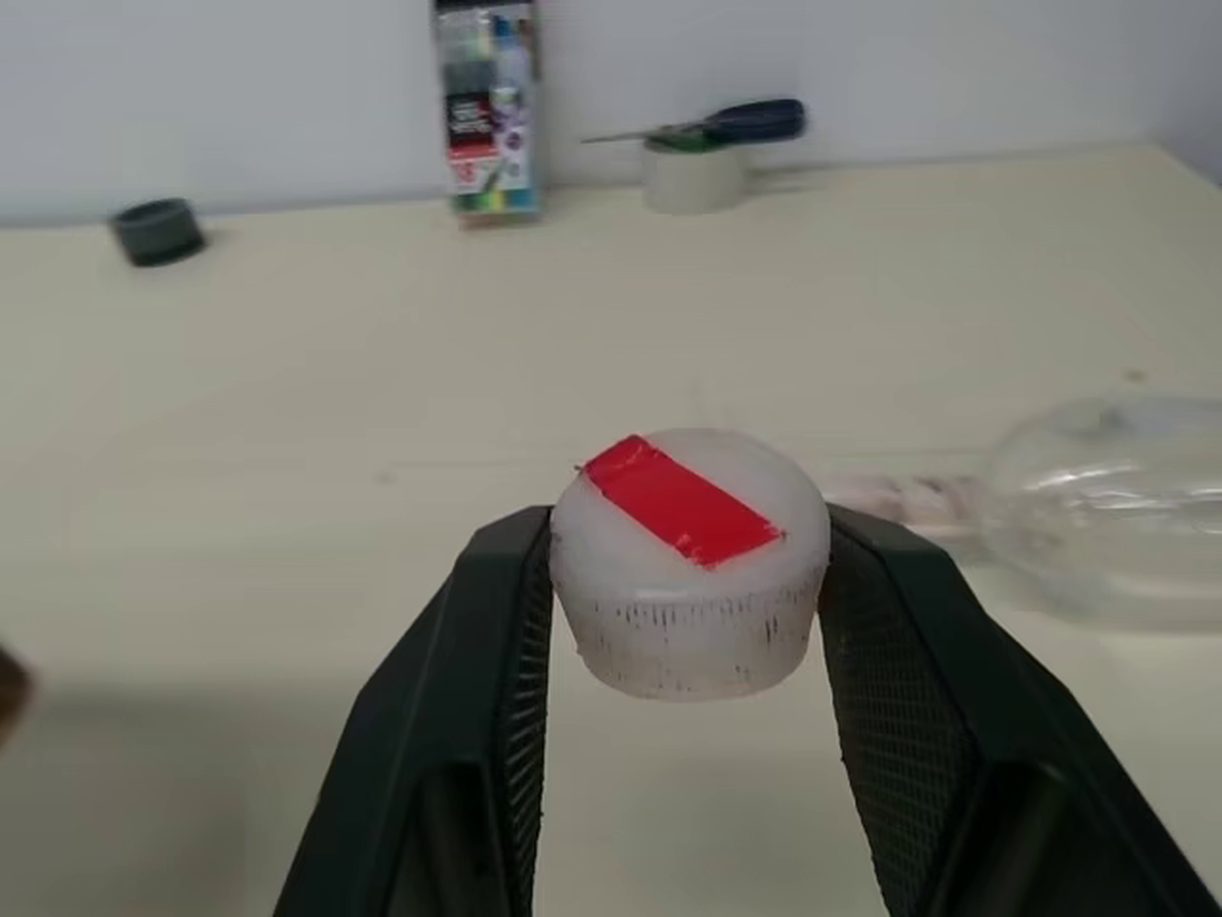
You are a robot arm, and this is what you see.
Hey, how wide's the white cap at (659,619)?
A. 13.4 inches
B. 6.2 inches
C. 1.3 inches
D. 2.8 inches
C.

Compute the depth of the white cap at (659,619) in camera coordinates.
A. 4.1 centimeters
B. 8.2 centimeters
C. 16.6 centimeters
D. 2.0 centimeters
B.

